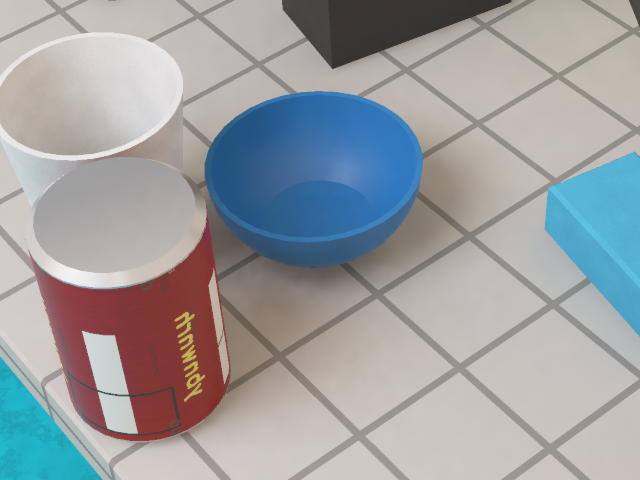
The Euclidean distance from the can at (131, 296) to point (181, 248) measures 0.027 m.
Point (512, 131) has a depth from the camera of 0.785 m.
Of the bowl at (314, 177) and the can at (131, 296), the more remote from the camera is the bowl.
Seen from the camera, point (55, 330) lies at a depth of 0.622 m.
